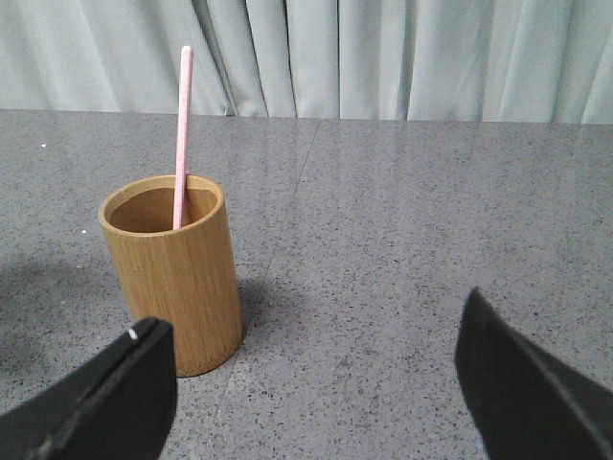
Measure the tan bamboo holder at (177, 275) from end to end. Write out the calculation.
True size: about 15.0 cm
Opposite edges: (152, 177), (213, 368)
Apparent size = sqrt((213 - 152)^2 + (368 - 177)^2) = 201 px
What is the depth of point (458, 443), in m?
0.306
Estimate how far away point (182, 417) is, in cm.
32.9
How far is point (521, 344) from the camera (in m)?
0.092
